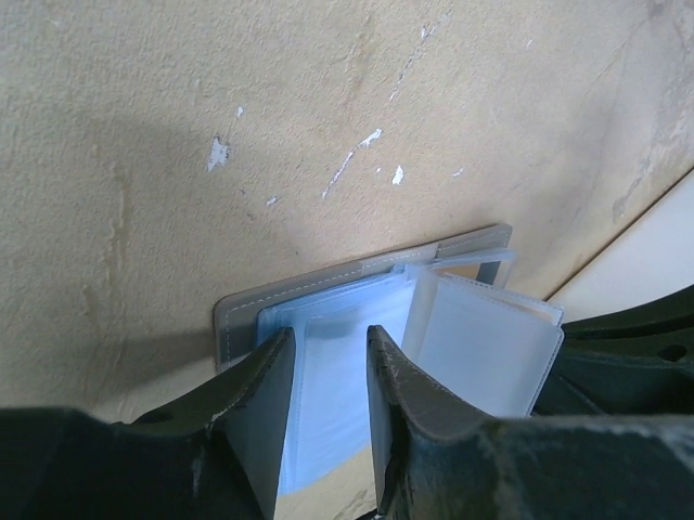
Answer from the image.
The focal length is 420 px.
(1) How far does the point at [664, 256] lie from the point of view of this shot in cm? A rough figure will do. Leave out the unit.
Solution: 33
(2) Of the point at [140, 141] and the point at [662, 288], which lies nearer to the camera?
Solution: point at [140, 141]
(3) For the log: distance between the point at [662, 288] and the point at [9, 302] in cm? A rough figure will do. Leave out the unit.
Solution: 37
